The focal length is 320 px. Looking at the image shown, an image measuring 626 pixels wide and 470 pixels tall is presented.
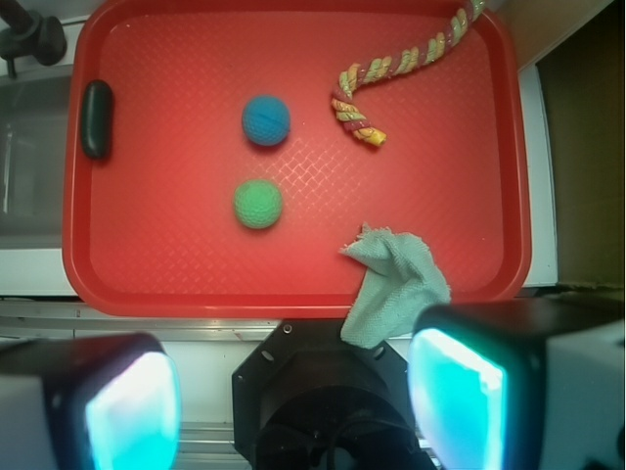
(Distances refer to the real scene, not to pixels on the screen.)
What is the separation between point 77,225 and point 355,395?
25.6 centimetres

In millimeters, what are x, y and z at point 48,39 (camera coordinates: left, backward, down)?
(227, -264, -182)

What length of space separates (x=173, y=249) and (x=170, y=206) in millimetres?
37

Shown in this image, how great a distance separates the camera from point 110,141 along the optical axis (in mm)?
272

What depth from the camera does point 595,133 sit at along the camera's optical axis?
0.246m

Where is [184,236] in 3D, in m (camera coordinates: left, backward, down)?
(0.097, -0.276, -0.003)

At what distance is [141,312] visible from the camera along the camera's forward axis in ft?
0.862

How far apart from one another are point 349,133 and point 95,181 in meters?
0.228

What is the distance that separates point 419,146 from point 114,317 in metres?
0.307

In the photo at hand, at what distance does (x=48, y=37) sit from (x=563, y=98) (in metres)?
0.479

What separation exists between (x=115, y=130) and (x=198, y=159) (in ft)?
0.262

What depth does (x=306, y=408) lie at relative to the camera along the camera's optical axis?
192 millimetres

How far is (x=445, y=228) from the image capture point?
281 mm

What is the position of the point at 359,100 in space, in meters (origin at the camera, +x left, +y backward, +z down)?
(-0.055, -0.284, -0.124)

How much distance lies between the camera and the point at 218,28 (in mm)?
285

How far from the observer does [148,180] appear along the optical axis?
27.8 cm

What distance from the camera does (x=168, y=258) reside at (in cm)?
27.5

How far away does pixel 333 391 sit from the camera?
19.6 cm
